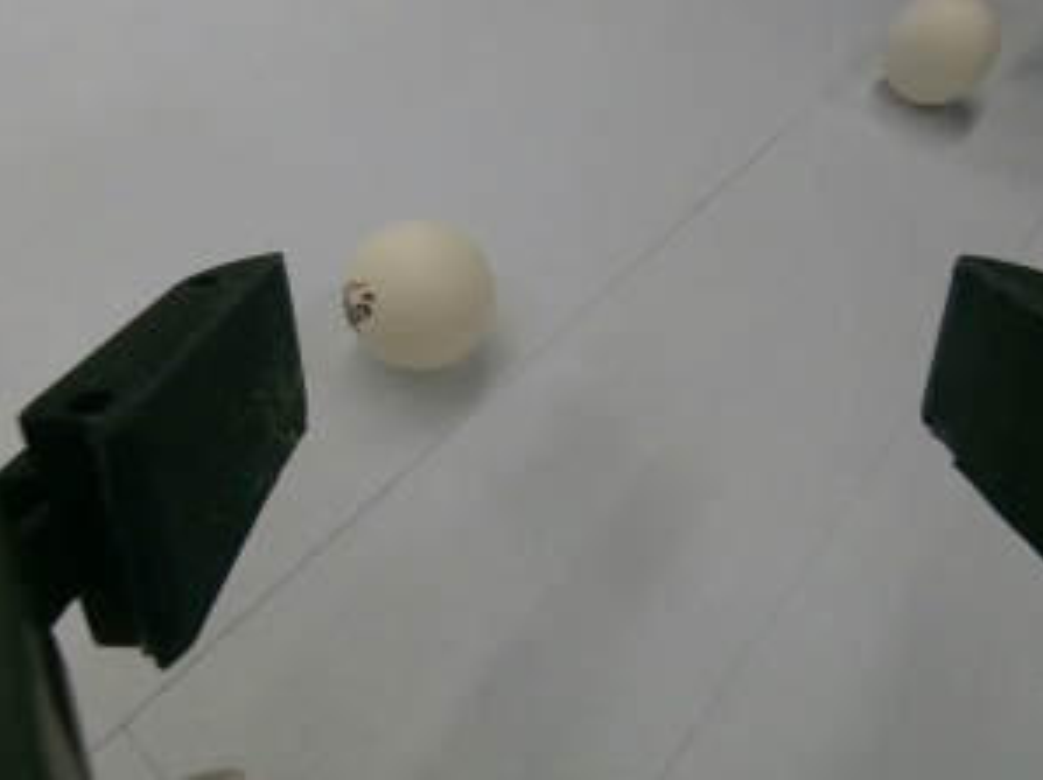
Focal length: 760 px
Question: How broad is the white ball at x=421, y=281? A rough figure will do.
Answer: ~4 centimetres

Question: Tell me the distance from the viewpoint to the white ball at x=421, y=281. A rough figure will do.
Answer: ~19 centimetres

